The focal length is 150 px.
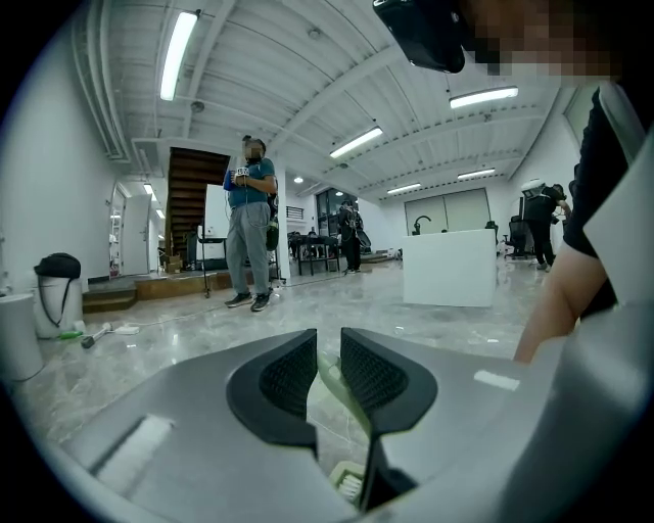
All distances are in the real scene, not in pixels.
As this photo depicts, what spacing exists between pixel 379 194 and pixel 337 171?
2.207 meters

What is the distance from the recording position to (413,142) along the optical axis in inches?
98.90

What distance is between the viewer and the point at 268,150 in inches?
108.49

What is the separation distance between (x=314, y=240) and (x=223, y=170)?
2732mm

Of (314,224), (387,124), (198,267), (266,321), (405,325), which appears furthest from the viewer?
(314,224)

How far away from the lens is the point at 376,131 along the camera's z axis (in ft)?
7.125

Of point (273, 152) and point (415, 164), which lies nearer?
point (273, 152)

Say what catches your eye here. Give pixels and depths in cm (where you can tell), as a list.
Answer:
- white block (445, 269): 101.1 cm
- bin (57, 295)

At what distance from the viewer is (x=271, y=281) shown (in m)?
2.860

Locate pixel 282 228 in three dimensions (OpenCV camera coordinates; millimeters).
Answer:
(-988, -627, 3177)

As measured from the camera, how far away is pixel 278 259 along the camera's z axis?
3065 mm

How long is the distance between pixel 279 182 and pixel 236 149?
1.132 metres

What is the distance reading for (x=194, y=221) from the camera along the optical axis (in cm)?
336.4

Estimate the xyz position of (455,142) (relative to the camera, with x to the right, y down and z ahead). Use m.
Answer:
(2.989, -2.735, 2.512)

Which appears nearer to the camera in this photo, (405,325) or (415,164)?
(405,325)

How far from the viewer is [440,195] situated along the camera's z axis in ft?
15.846

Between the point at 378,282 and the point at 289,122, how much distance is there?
3114 mm

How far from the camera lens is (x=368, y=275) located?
2869 mm
